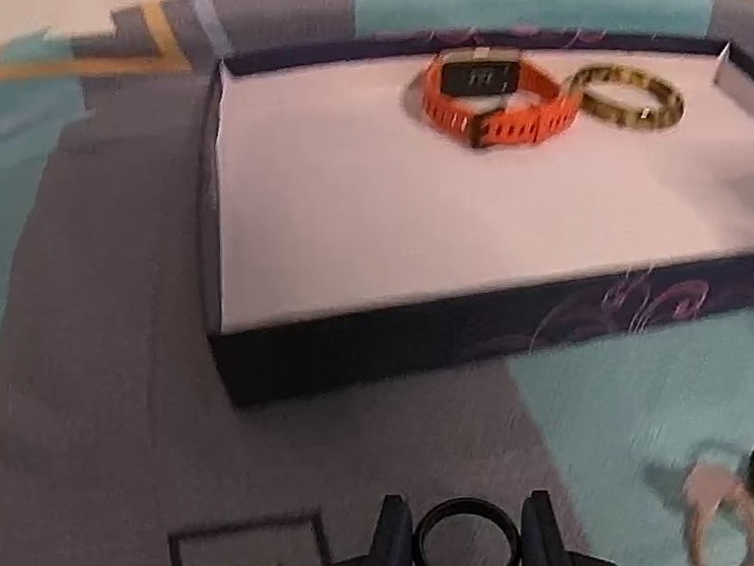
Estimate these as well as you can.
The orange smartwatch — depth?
285 mm
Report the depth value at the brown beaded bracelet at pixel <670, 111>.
286 mm
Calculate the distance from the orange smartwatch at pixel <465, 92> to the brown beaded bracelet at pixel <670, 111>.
104 mm
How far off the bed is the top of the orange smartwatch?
22 mm
